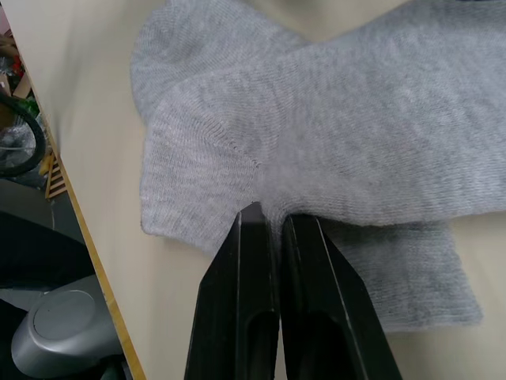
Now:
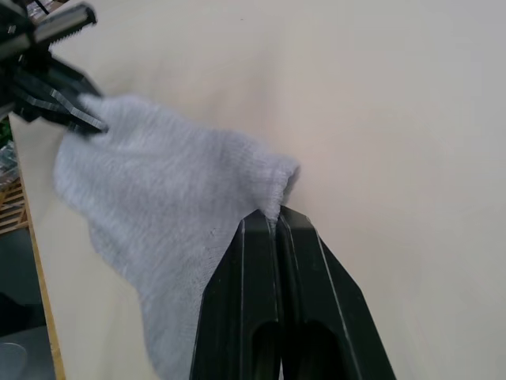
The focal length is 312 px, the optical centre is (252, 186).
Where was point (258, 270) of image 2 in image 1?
on the gripper
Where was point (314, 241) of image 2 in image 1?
on the gripper
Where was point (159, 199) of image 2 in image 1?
moved
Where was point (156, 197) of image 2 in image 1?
moved
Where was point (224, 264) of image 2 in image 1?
on the gripper
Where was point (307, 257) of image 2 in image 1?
on the gripper
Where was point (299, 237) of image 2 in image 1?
on the gripper
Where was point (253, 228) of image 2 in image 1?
on the gripper
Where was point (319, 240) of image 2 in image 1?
on the gripper
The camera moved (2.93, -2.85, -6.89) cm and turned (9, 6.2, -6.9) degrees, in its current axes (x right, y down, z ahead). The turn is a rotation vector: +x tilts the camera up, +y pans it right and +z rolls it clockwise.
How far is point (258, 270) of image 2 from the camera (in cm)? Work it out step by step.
Same point in image 1: it moves with the camera, so can't triangulate
Depth by eye ~ 6.4 cm
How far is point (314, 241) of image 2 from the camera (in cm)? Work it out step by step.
Same point in image 1: it moves with the camera, so can't triangulate
Depth by eye ~ 7.1 cm
